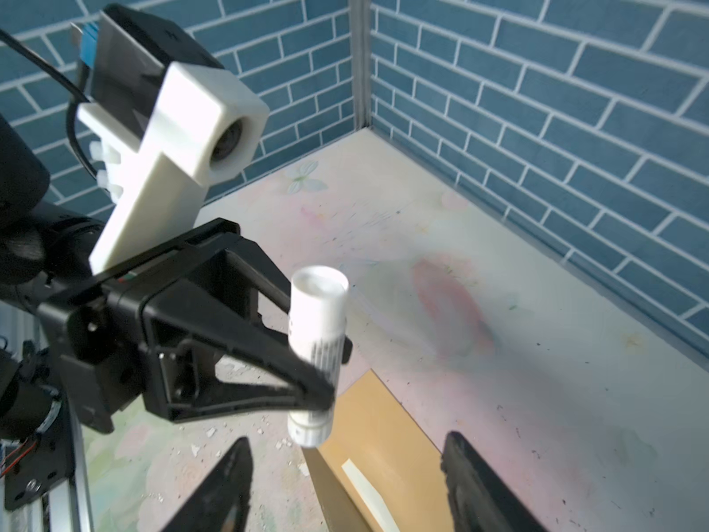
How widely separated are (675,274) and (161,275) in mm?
582

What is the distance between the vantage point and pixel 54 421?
0.376 meters

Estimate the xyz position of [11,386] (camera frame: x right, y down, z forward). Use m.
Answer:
(-0.409, 0.134, 0.336)

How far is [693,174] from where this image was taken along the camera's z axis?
0.356 m

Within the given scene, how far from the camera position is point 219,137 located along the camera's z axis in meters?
0.099

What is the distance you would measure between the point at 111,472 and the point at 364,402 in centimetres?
32.4

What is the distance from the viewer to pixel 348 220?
0.583m

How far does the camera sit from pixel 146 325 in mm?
108

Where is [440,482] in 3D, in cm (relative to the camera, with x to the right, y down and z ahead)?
(9.7, 23.0, 33.4)

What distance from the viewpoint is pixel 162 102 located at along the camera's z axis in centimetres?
9.3

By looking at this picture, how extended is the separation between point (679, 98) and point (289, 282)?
18.05 inches

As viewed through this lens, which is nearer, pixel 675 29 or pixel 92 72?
pixel 92 72

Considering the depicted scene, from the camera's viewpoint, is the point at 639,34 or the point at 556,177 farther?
the point at 556,177

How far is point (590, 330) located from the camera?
1.427 feet

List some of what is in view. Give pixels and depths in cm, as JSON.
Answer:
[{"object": "white glue stick", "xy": [319, 317], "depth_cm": 11.6}]

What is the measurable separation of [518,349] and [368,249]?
0.271m

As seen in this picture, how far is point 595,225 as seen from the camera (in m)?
0.469

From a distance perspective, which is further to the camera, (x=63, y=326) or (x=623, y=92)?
(x=623, y=92)
